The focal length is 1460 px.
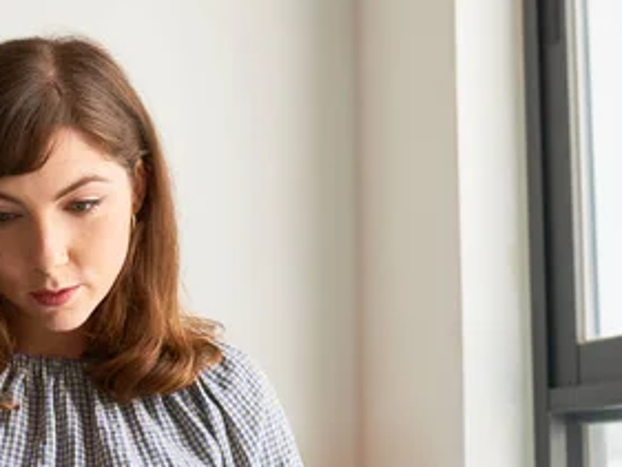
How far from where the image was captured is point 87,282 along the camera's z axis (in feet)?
4.18

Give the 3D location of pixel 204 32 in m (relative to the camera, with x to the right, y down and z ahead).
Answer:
(-0.18, -0.34, 2.49)

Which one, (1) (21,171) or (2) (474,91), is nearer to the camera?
(1) (21,171)

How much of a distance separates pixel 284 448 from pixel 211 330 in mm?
142

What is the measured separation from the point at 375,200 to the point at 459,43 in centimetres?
34

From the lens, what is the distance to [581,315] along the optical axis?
219cm

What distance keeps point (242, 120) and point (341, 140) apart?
0.19 metres

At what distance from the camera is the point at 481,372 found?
2212 millimetres

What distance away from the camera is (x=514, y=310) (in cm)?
226

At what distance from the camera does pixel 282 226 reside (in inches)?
98.6

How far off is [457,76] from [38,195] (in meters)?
1.17

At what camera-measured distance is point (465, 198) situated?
2262 mm

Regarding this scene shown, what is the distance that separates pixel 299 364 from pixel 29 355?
3.76ft

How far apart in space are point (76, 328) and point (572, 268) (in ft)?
3.39

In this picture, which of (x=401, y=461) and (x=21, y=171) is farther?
(x=401, y=461)

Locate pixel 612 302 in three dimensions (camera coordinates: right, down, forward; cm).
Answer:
(44, 10, 217)

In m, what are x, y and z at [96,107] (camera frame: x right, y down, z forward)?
(-0.19, -0.11, 1.30)

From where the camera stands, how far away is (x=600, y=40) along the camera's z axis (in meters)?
2.25

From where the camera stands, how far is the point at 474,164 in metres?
2.28

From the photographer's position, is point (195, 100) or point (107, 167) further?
point (195, 100)

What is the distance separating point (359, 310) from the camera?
2531 mm
